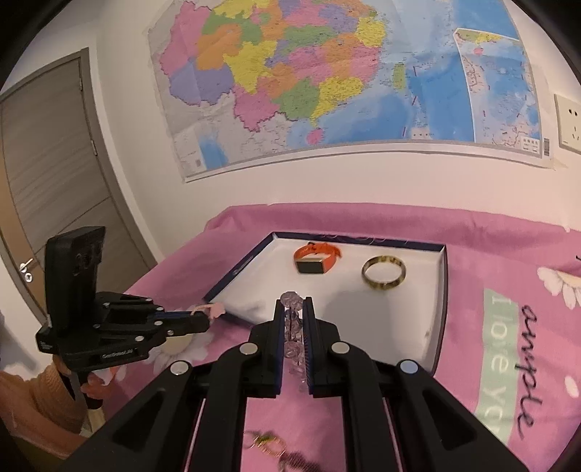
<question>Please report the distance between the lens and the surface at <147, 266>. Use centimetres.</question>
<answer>123.6 centimetres</answer>
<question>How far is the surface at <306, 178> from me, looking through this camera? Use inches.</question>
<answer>17.1 inches</answer>
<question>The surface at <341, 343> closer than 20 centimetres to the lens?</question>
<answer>Yes</answer>
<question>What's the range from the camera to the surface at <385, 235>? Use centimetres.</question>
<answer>37.1 centimetres</answer>
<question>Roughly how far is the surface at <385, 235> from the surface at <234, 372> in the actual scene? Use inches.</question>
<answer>14.4 inches</answer>
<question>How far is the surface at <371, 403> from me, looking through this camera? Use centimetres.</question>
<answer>4.9 centimetres</answer>
